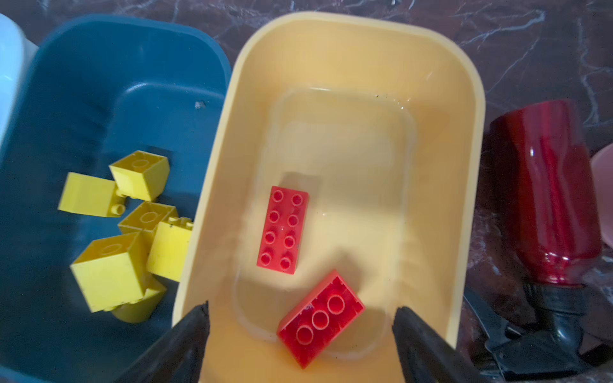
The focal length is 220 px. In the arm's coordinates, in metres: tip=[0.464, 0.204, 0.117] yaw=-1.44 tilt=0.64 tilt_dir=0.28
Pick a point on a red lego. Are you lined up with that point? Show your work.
Red lego: pixel (318, 319)
Where the gripper would land if lowered vertically: (309, 273)
Error right in the picture ≈ 0.007 m
Error up in the picture ≈ -0.028 m
Picture right, in the arm's axes = (cos(yaw), sin(yaw)) = (cos(-1.44), sin(-1.44)) = (0.130, -0.991)
Picture up, in the arm's axes = (-sin(yaw), cos(yaw)) = (0.991, 0.130)
Move = error right × picture right + error up × picture up = 0.007 × (0.130, -0.991) + (-0.028) × (0.991, 0.130) = (-0.027, -0.011) m
New position = tip + move = (0.464, 0.204) + (-0.027, -0.011) = (0.437, 0.193) m
Length of the move = √((-0.027)² + (-0.011)²) = 0.029 m
Lined up (within 0.02 m)? 0.029 ≥ 0.02, so no
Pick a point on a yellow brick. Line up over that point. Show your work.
Yellow brick: pixel (113, 278)
Where the gripper would land if lowered vertically: (309, 273)
Error right in the picture ≈ -0.134 m
Error up in the picture ≈ 0.006 m (as if seen from straight overhead; perspective puts the point's pixel below the landing spot)
Picture right, in the arm's axes = (cos(yaw), sin(yaw)) = (cos(-1.44), sin(-1.44)) = (0.130, -0.991)
Picture up, in the arm's axes = (-sin(yaw), cos(yaw)) = (0.991, 0.130)
Move = error right × picture right + error up × picture up = -0.134 × (0.130, -0.991) + 0.006 × (0.991, 0.130) = (-0.011, 0.134) m
New position = tip + move = (0.464, 0.204) + (-0.011, 0.134) = (0.453, 0.338) m
Length of the move = √((-0.011)² + 0.134²) = 0.134 m
Lined up before the move (within 0.02 m)? 0.134 ≥ 0.02, so no
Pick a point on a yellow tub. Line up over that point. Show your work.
Yellow tub: pixel (354, 107)
Where the gripper would land if lowered vertically: (309, 273)
Error right in the picture ≈ 0.045 m
Error up in the picture ≈ 0.141 m
Picture right, in the arm's axes = (cos(yaw), sin(yaw)) = (cos(-1.44), sin(-1.44)) = (0.130, -0.991)
Picture up, in the arm's axes = (-sin(yaw), cos(yaw)) = (0.991, 0.130)
Move = error right × picture right + error up × picture up = 0.045 × (0.130, -0.991) + 0.141 × (0.991, 0.130) = (0.146, -0.026) m
New position = tip + move = (0.464, 0.204) + (0.146, -0.026) = (0.610, 0.178) m
Length of the move = √(0.146² + (-0.026)²) = 0.148 m
Lined up before the move (within 0.02 m)? 0.148 ≥ 0.02, so no
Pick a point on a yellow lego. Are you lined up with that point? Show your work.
Yellow lego: pixel (92, 196)
Where the gripper would land if lowered vertically: (309, 273)
Error right in the picture ≈ -0.188 m
Error up in the picture ≈ 0.065 m
Picture right, in the arm's axes = (cos(yaw), sin(yaw)) = (cos(-1.44), sin(-1.44)) = (0.130, -0.991)
Picture up, in the arm's axes = (-sin(yaw), cos(yaw)) = (0.991, 0.130)
Move = error right × picture right + error up × picture up = -0.188 × (0.130, -0.991) + 0.065 × (0.991, 0.130) = (0.040, 0.195) m
New position = tip + move = (0.464, 0.204) + (0.040, 0.195) = (0.504, 0.399) m
Length of the move = √(0.040² + 0.195²) = 0.199 m
Lined up (within 0.02 m)? 0.199 ≥ 0.02, so no
